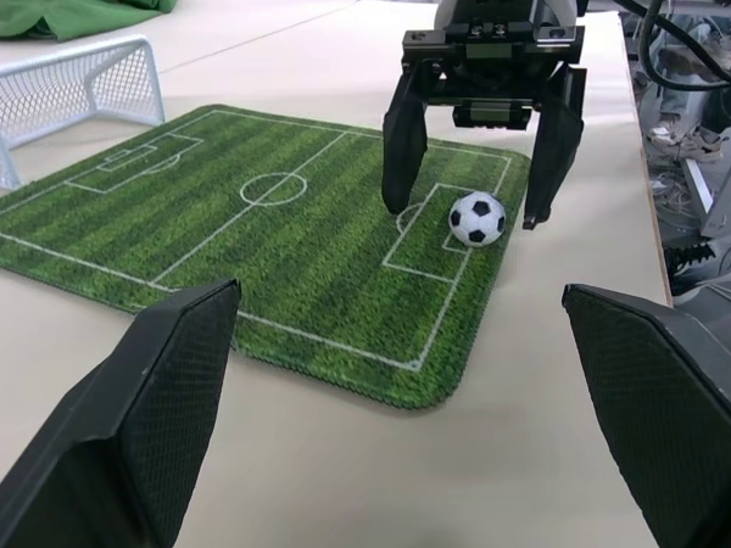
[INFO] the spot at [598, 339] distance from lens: 9.0 cm
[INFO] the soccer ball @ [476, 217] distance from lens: 19.1 cm
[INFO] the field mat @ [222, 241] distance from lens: 20.4 cm
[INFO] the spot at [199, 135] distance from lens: 30.4 cm
